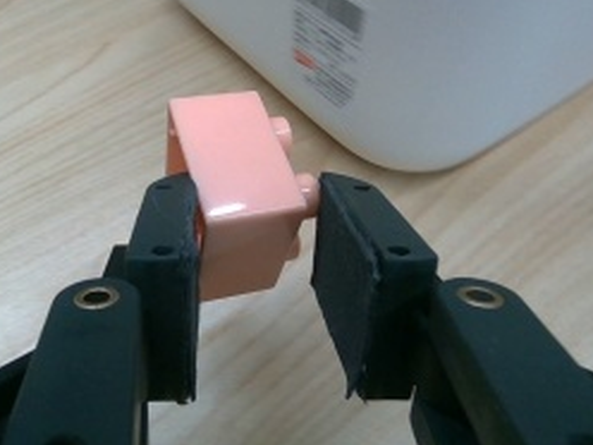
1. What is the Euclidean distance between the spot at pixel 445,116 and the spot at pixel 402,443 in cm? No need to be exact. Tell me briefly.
The distance from the spot at pixel 445,116 to the spot at pixel 402,443 is 9 cm.
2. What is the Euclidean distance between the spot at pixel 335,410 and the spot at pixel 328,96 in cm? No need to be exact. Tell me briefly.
The distance from the spot at pixel 335,410 to the spot at pixel 328,96 is 9 cm.
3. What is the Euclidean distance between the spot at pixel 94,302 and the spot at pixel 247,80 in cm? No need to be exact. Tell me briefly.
The distance from the spot at pixel 94,302 to the spot at pixel 247,80 is 16 cm.
